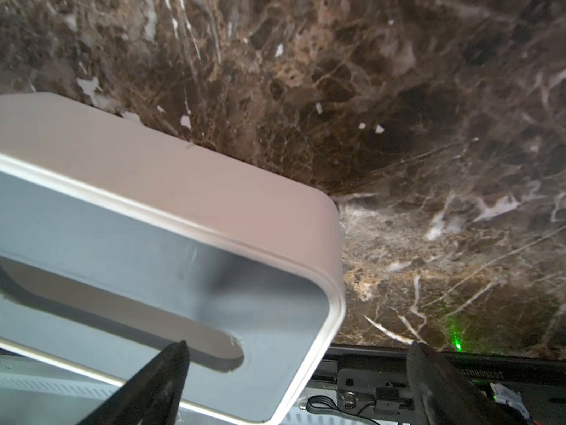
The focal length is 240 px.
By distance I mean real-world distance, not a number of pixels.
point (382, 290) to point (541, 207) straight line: 9.0 cm
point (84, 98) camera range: 12.9 cm
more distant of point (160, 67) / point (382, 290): Point (382, 290)
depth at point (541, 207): 11.1 cm
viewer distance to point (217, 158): 12.4 cm
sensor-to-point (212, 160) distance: 12.1 cm
